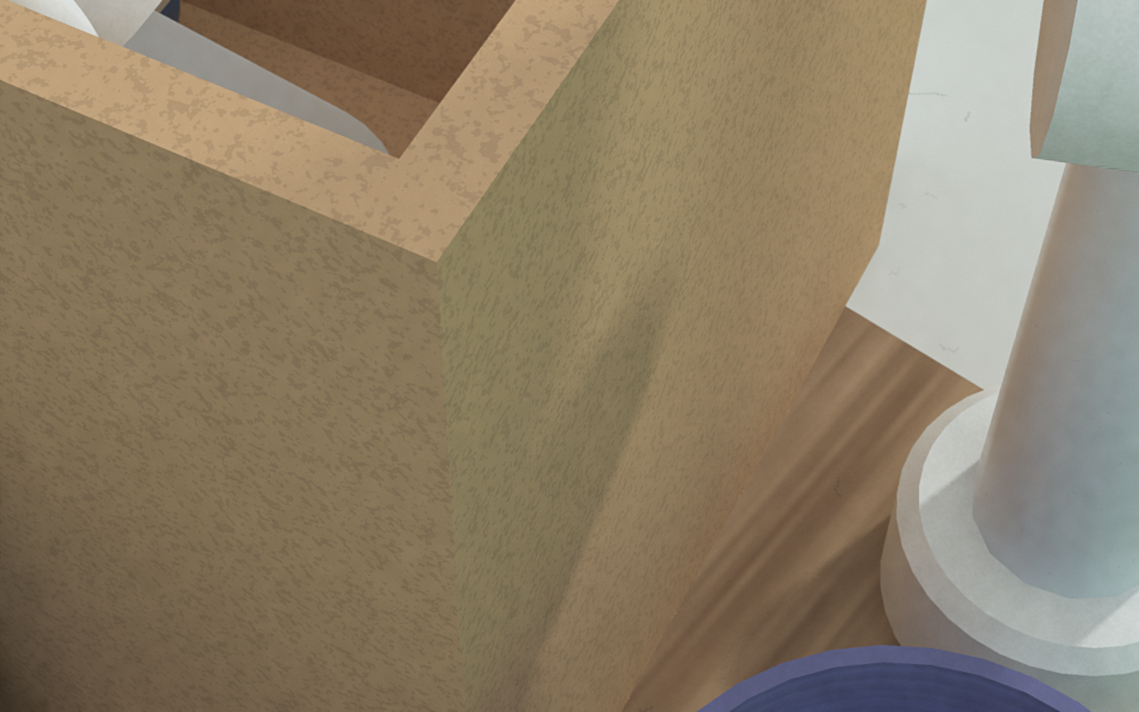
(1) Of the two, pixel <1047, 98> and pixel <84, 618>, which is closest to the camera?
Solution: Pixel <1047, 98>.
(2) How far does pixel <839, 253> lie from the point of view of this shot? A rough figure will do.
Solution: Roughly 49 centimeters.
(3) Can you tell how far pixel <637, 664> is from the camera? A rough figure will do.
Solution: 46 centimeters or so.
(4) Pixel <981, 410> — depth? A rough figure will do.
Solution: Roughly 47 centimeters.
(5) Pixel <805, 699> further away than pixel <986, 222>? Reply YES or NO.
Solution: NO.
